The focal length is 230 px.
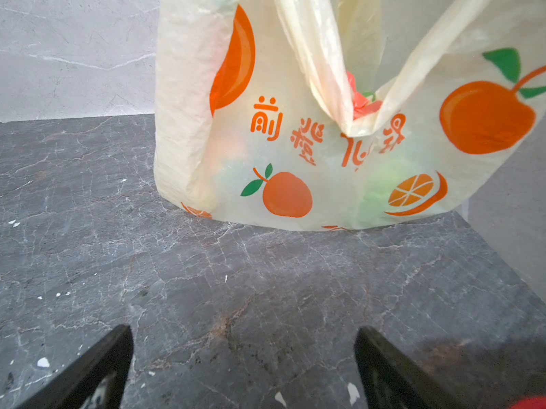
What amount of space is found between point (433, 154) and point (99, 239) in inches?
11.68

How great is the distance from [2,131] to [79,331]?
0.356m

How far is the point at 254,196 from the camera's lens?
208mm

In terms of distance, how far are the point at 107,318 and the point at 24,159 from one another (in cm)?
26.4

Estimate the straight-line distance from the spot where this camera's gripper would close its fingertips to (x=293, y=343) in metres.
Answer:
0.093

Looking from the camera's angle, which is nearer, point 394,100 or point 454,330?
point 394,100

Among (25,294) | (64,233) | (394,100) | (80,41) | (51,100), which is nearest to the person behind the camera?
(394,100)

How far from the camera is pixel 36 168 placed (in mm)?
257

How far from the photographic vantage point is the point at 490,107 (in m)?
0.165

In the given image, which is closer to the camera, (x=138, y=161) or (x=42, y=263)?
(x=42, y=263)

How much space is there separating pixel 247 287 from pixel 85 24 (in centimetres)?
40.6

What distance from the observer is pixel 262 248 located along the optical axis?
0.220 m

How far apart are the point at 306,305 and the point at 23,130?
45.8 cm

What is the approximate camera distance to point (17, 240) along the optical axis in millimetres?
192

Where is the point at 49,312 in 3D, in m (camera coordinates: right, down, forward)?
(-0.174, 0.079, 0.159)

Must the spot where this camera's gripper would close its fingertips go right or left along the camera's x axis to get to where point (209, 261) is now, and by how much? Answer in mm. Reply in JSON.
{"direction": "left", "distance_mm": 47}

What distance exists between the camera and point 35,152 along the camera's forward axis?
276 millimetres

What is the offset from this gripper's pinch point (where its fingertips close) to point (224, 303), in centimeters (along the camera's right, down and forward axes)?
(-2.8, 2.4, 8.9)

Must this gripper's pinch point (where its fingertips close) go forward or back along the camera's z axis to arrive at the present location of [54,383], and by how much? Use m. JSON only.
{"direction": "back", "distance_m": 0.036}

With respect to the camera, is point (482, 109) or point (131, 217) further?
point (131, 217)

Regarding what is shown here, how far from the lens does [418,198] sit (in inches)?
8.46

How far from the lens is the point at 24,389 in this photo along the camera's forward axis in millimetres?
129

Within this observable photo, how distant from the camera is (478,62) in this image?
0.487 ft

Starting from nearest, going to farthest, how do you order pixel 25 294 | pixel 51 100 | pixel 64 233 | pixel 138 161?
pixel 25 294
pixel 64 233
pixel 138 161
pixel 51 100

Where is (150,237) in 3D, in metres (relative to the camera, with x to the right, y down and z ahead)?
(-0.122, 0.030, 0.214)

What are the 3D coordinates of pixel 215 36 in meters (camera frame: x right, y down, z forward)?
(-0.031, -0.085, 0.121)

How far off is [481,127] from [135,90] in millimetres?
440
